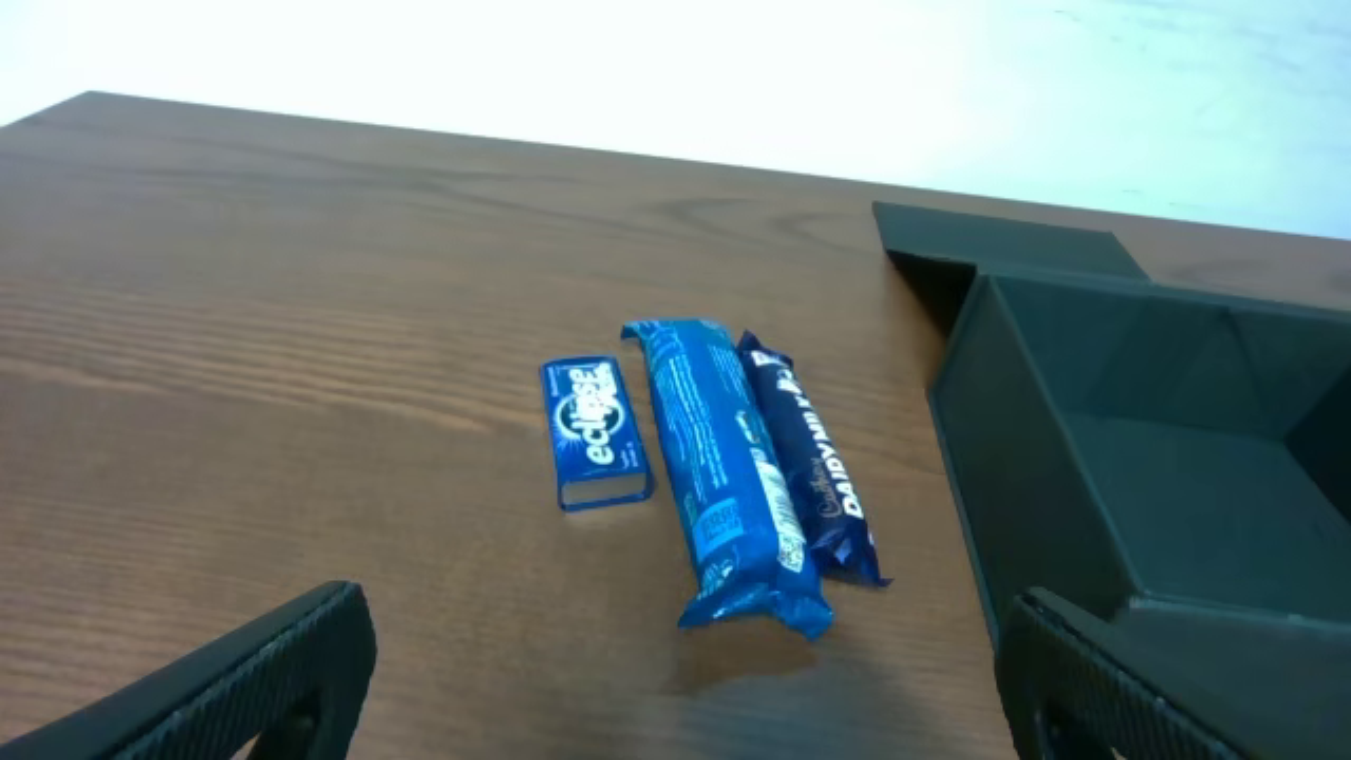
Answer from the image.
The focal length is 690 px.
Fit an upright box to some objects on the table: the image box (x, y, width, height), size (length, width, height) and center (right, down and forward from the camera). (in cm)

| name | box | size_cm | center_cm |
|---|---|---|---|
| blue cookie package | [623, 319, 211, 321] | [15.9, 5.1, 4.4] | [1.4, 3.4, 29.7] |

